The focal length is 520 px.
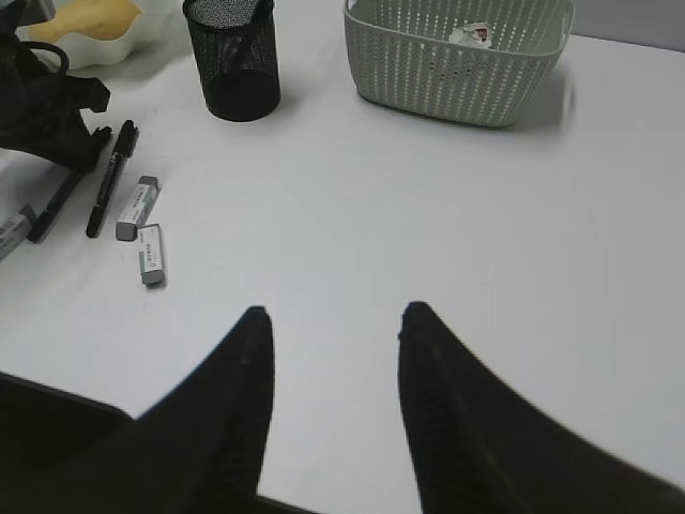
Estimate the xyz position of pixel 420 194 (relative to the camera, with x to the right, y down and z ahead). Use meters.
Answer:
(0.065, -0.038, 0.452)

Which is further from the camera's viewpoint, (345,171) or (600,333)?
(345,171)

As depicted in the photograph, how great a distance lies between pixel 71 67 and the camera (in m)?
0.541

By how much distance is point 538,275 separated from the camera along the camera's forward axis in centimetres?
40.0

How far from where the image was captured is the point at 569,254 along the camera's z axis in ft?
1.355

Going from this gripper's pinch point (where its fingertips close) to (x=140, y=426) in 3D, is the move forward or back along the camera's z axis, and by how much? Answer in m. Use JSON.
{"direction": "back", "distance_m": 0.048}

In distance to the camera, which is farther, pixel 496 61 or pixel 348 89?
pixel 348 89

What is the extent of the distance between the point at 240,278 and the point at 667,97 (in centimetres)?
46.6

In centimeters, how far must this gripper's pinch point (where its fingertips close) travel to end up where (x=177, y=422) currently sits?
5.2

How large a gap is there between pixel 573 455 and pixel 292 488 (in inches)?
10.76

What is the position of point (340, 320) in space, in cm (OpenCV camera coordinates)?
(-0.3, 5.9, 37.4)

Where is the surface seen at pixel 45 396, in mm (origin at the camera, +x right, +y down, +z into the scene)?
(-193, 102, 341)

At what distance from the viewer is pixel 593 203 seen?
0.447 m

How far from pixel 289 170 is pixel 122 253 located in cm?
15.4

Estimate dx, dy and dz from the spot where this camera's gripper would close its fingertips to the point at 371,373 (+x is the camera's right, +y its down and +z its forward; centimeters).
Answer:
(1.9, 6.5, 22.9)

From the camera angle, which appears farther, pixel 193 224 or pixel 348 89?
pixel 348 89

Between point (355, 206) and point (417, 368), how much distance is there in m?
0.346

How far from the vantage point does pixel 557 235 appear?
425 mm

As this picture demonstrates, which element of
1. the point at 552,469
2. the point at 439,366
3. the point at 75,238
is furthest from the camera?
the point at 75,238

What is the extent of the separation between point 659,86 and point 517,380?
391 millimetres

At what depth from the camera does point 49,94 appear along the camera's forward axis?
1.257ft

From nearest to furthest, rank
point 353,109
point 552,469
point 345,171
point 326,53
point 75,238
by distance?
point 552,469
point 75,238
point 345,171
point 353,109
point 326,53

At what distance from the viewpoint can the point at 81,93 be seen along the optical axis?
0.412 m

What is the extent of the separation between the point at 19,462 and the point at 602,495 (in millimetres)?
356

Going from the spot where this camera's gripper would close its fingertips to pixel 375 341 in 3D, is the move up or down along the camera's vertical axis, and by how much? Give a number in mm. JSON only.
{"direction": "down", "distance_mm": 46}

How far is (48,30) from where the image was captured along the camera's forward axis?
0.528 m

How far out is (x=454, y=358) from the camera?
9.3 centimetres
